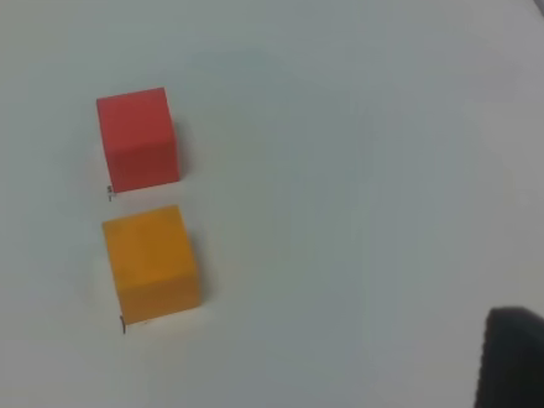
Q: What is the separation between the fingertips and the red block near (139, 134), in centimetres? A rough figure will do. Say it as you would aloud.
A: thirty centimetres
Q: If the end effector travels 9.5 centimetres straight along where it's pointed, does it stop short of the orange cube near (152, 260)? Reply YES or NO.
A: YES
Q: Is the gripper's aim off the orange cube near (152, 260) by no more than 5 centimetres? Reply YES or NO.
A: NO
